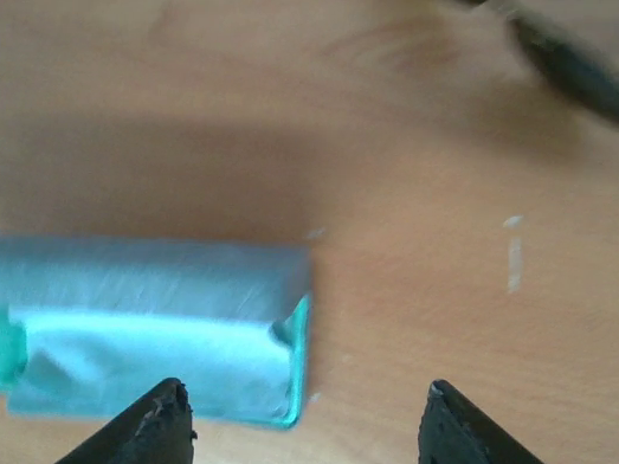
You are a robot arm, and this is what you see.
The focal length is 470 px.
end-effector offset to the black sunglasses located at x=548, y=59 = Right 4 in, then up 2 in, then forward 4 in.
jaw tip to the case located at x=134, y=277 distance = 3 in.
